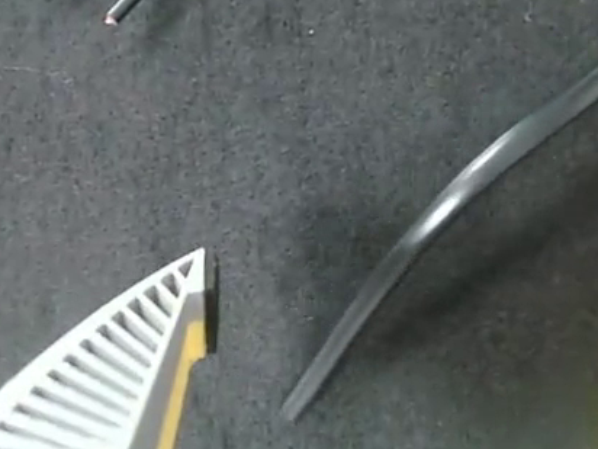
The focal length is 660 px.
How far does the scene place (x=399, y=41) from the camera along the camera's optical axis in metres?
0.14

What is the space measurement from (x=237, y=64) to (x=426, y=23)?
0.04 m

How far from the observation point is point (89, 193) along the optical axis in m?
0.16

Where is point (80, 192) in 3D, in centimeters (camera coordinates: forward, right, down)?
(15.8, -5.3, -0.8)

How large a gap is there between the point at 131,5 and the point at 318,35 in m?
0.04

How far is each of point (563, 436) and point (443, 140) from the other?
0.208ft

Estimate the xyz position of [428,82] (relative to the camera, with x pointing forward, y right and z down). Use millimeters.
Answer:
(143, 28, -31)

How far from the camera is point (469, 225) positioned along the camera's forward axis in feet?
0.47

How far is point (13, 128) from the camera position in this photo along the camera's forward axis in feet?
0.53

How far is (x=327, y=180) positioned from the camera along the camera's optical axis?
5.79 inches

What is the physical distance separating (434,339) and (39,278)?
0.09 m

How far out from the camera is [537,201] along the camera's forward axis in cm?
14.0

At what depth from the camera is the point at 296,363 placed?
0.489ft

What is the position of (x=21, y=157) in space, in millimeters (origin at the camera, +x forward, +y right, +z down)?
(160, -70, -17)

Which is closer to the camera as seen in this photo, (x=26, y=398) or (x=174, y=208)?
(x=26, y=398)

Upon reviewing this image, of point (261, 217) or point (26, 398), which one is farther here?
point (261, 217)

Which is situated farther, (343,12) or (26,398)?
(343,12)

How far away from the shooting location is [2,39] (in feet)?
0.53

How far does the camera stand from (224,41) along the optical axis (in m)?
0.15

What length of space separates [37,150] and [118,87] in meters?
0.03

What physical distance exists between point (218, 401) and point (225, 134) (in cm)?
6.1
